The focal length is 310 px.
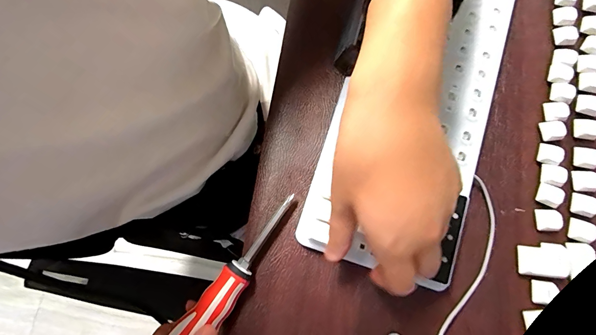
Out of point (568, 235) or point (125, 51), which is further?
point (568, 235)

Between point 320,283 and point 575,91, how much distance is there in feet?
0.952

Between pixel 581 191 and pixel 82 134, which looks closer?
pixel 82 134

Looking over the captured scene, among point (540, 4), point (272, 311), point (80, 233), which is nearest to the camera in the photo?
point (272, 311)

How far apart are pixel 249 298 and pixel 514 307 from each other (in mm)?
221

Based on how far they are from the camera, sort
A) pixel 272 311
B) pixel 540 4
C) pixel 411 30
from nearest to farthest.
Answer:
pixel 411 30 < pixel 272 311 < pixel 540 4

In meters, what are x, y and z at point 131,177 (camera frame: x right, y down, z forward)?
(-0.143, 0.009, 0.268)

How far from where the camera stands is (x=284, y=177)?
289 mm

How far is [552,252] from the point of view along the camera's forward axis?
26.0 cm

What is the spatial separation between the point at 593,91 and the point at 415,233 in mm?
261

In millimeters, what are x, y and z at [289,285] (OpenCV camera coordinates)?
(-7, 101, 267)

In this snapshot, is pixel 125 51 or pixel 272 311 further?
pixel 272 311

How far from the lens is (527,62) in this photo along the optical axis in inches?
12.08

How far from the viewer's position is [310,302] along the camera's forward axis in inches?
10.39

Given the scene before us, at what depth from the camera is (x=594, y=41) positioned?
0.300 m

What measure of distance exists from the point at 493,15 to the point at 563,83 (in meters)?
0.091

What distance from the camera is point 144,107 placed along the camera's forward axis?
230 millimetres

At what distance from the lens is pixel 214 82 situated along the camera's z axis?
0.313 m

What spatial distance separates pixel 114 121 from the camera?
0.208 meters

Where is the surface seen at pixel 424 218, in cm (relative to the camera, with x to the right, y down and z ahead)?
(7.3, 2.9, 17.9)

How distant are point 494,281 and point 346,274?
0.125 meters

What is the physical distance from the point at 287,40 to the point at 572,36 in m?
0.275

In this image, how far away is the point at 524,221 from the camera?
0.273m
